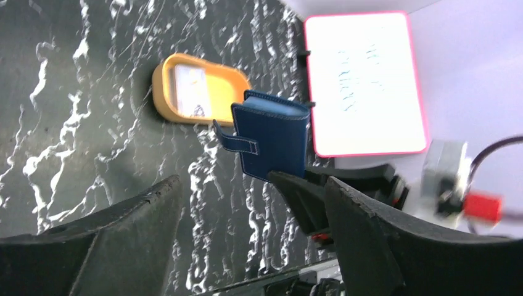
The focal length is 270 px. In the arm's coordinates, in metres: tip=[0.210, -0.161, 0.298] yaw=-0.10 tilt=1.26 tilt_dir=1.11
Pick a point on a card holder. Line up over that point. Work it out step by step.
Card holder: pixel (274, 136)
Where the gripper would land: (87, 197)
Gap right in the picture: about 0.091 m
Gap up in the picture: about 0.056 m
Picture right, in the arm's axes = (cos(yaw), sin(yaw)) = (cos(-0.10), sin(-0.10)) = (0.995, -0.100)
Picture up, in the arm's axes = (-sin(yaw), cos(yaw)) = (0.100, 0.995)
Move = gap right * picture right + gap up * picture up = 0.091 * (0.995, -0.100) + 0.056 * (0.100, 0.995) = (0.096, 0.047) m
New position = tip + move = (0.210, -0.161) + (0.096, 0.047) = (0.306, -0.114) m
Length of the move = sqrt(0.096^2 + 0.047^2) = 0.107 m
Lined up before the move (within 0.02 m)? 0.107 >= 0.02, so no
